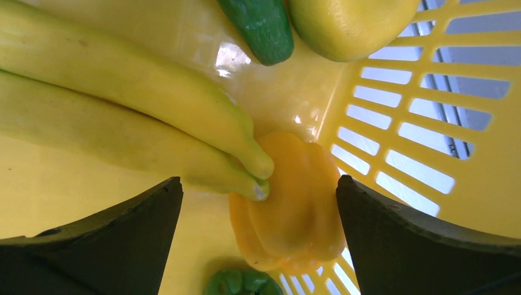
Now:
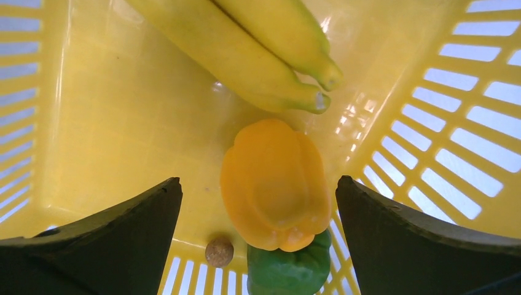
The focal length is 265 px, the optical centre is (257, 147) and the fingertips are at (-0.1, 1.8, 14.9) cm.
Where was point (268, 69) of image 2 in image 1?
[199, 161]
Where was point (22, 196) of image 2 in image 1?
out of view
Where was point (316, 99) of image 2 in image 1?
[255, 191]
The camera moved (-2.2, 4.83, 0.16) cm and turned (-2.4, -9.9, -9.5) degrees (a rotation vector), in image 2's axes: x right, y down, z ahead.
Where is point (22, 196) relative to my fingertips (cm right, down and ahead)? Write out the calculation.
Match in image 1: out of view, so can't triangulate
Estimated depth ≈ 21.7 cm
Right of the camera ≈ -19.3 cm
Down from the camera ≈ 4.2 cm
From the fingertips = (right, down, depth) - fingertips = (-19.3, 4.2, 21.7) - (-0.1, 1.8, 14.9) = (-19.2, 2.4, 6.8) cm
If I closed now, would that point be between the fingertips? no
